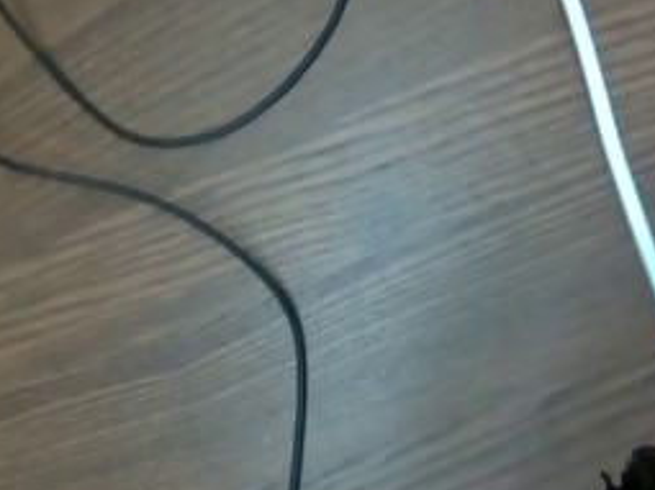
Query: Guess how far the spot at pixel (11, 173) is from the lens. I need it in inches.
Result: 19
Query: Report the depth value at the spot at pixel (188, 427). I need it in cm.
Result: 45
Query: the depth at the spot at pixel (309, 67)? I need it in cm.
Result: 45
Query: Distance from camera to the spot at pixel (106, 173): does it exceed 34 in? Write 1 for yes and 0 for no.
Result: 0
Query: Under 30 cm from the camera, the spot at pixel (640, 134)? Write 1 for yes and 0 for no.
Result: 0
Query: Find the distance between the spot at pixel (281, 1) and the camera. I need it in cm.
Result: 45
